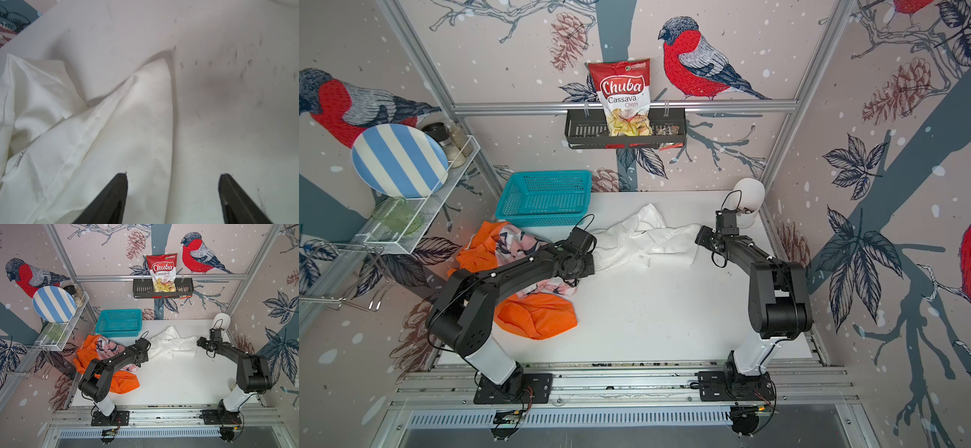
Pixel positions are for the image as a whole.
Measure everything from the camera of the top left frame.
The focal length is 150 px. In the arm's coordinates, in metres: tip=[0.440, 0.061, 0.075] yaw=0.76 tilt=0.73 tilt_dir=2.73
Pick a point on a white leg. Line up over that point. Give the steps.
White leg: at (120, 125)
Where the gripper would land: (194, 159)
Offset right in the image: about -0.087 m
Offset up in the image: about 0.033 m
Image right, in the arm's axes = (cos(yaw), sin(yaw)) = (cos(0.76), sin(0.76)) = (0.725, 0.689)
Image up, in the arm's axes = (-sin(yaw), cos(yaw)) = (-0.689, 0.725)
Move = offset right * image right + offset up * image up = -0.087 * (0.725, 0.689) + 0.033 * (-0.689, 0.725) = (-0.086, -0.036) m
New position = tip + move = (0.440, 0.061) + (-0.086, -0.036) = (0.354, 0.025) m
Length of the move = sqrt((-0.086)^2 + (-0.036)^2) = 0.093 m
Lined up to begin with (within 0.02 m)? 0.093 >= 0.02, so no
